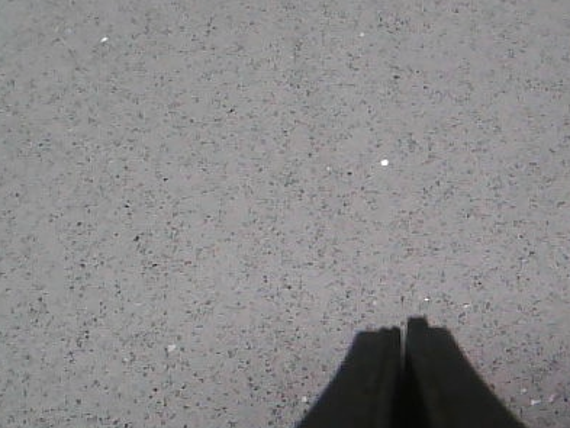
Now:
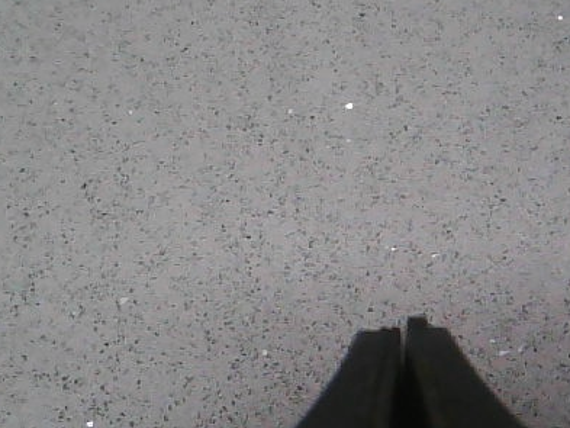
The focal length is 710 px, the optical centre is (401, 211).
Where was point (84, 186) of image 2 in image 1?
[137, 239]
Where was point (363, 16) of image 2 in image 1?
[397, 78]
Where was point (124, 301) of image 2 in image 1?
[172, 348]
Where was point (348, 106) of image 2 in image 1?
[384, 163]
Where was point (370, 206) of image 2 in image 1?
[404, 258]
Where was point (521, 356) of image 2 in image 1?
[552, 405]
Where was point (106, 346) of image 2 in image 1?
[155, 391]
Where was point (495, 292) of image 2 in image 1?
[525, 342]
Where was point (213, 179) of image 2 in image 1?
[257, 232]
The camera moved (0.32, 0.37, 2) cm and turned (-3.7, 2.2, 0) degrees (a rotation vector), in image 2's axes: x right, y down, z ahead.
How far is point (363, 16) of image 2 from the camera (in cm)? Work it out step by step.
Same point in image 1: (397, 78)
Lens distortion: small
Corrected for the turn = (397, 78) rotated by (3.7, -2.2, 0) degrees = (369, 30)
Shift in y = 30 − 16 = 14 px
Pixels from centre = 30 − 211 = -181 px
Depth = (focal length × move down − pixels from centre × move ahead) / shift = (710 × 0.37 − (-181) × 2) / 14 = (262.7 − (-362)) / 14 = 624.7 / 14 = 44.6 cm
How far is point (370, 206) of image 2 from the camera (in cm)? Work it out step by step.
Same point in image 1: (404, 258)
Lens distortion: small
Corrected for the turn = (404, 258) rotated by (3.7, -2.2, 0) degrees = (377, 212)
Shift in x = 377 − 370 = 7 px, too small to triangulate
Estimated depth ≈ 39.7 cm
